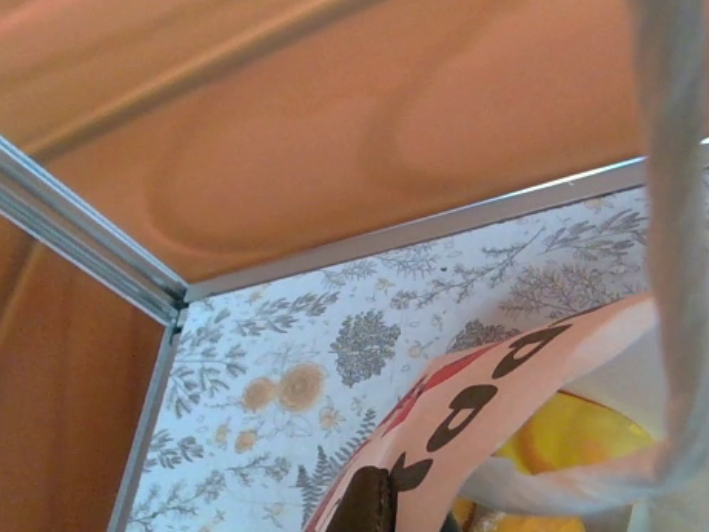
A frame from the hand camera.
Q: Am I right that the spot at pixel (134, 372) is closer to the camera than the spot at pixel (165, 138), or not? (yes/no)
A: no
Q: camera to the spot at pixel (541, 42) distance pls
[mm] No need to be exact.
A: 387 mm
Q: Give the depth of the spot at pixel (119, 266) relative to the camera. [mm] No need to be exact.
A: 598 mm
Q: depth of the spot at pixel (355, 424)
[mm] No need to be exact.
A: 416 mm
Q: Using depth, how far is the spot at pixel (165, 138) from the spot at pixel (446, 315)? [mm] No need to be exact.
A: 261 mm
